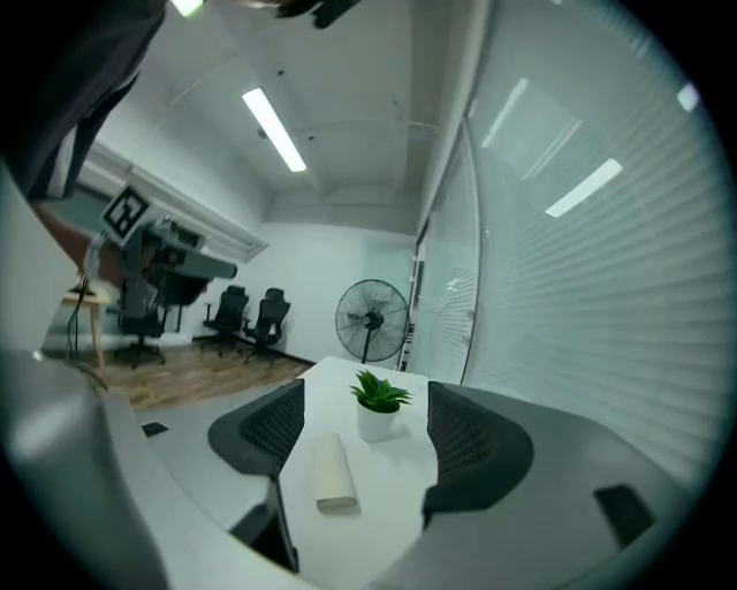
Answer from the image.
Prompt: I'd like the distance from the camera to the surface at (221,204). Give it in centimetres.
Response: ~218.8cm

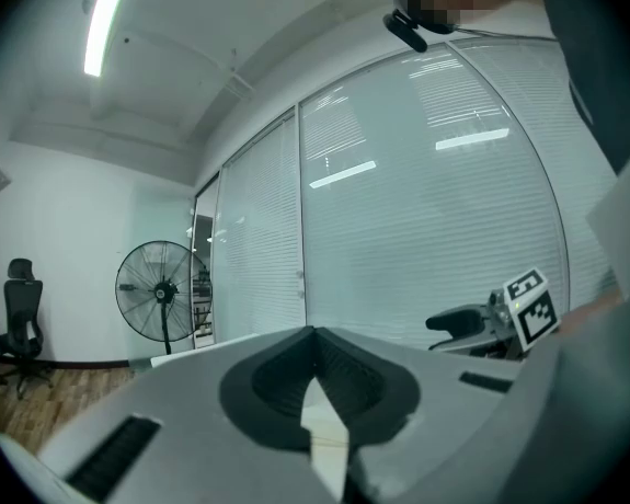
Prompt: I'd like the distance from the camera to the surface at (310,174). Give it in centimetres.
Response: ~83.5cm

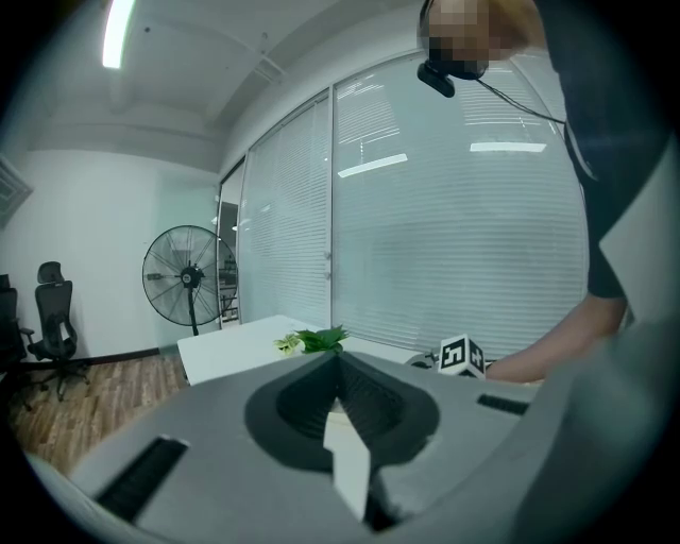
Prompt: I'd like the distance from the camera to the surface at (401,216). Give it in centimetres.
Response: ~59.2cm

